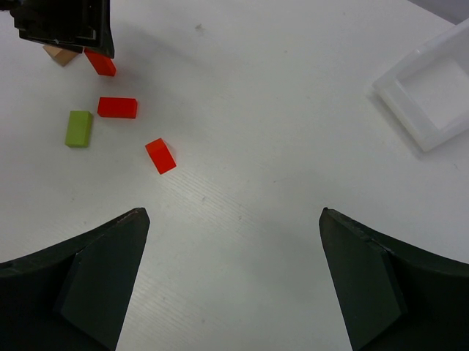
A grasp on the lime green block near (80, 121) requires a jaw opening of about 3 cm.
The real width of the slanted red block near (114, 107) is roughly 3 cm.
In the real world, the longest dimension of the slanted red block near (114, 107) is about 5 cm.
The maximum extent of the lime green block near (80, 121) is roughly 5 cm.
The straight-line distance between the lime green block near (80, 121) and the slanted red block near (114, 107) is 5 cm.
